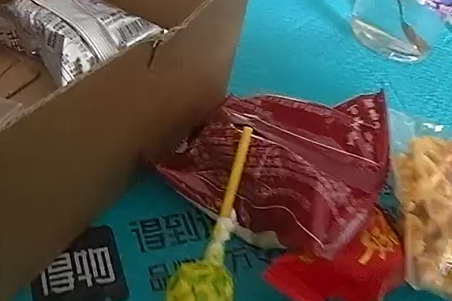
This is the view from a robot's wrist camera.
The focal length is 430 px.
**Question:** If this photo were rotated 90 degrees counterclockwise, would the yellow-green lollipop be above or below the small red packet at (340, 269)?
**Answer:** below

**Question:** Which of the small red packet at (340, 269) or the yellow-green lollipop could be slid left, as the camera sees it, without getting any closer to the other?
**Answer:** the yellow-green lollipop

